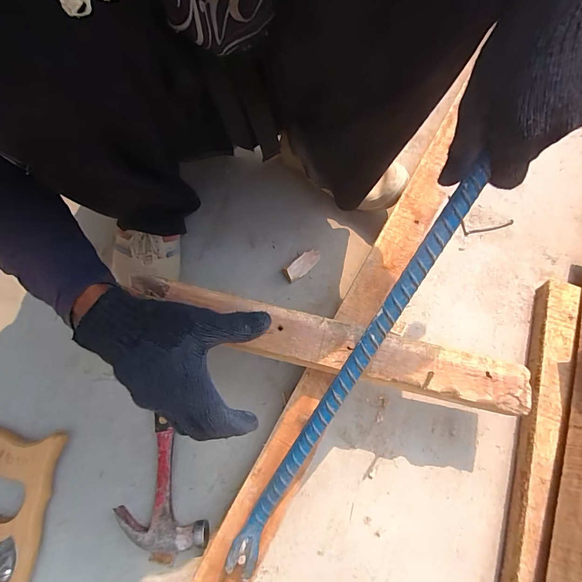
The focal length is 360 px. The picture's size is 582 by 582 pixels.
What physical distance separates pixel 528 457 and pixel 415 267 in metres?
0.289

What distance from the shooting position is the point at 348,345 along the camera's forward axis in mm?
389

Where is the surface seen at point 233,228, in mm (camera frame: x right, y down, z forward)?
(-91, -99, 567)

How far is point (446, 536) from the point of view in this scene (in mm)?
407

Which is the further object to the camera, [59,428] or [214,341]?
[59,428]

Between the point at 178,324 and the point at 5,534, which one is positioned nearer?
the point at 178,324

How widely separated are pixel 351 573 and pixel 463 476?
0.170 meters

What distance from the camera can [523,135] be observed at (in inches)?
9.77

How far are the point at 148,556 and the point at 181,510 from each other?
55mm

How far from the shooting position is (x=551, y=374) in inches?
17.53

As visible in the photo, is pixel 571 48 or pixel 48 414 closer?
pixel 571 48

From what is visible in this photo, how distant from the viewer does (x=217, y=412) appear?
299 millimetres

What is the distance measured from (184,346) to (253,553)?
216 millimetres

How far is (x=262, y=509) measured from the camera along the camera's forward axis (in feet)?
1.176

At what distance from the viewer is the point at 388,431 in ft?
1.478

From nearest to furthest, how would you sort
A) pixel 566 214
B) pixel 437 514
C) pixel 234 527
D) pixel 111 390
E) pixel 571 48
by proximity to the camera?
pixel 571 48 → pixel 234 527 → pixel 437 514 → pixel 111 390 → pixel 566 214

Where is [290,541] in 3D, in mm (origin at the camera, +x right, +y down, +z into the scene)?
(0, 283, 405)

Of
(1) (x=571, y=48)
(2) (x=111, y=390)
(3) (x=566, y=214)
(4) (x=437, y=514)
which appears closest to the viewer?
(1) (x=571, y=48)

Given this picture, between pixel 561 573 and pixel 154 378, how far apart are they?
415 mm

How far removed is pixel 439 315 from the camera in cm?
51.7

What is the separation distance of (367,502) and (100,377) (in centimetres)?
36.9

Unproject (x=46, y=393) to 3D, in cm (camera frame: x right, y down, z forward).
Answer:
(-31.7, 13.3, 46.7)

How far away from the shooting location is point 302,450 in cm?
34.2
